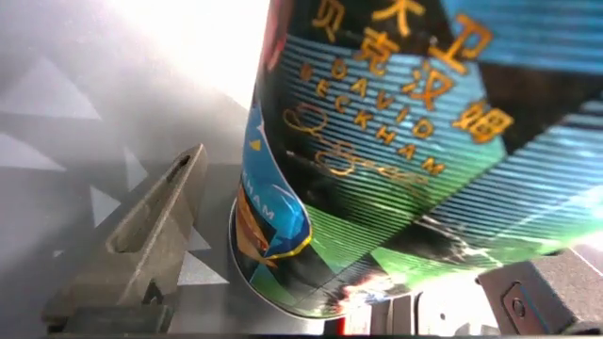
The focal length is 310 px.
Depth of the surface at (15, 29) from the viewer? 108 millimetres
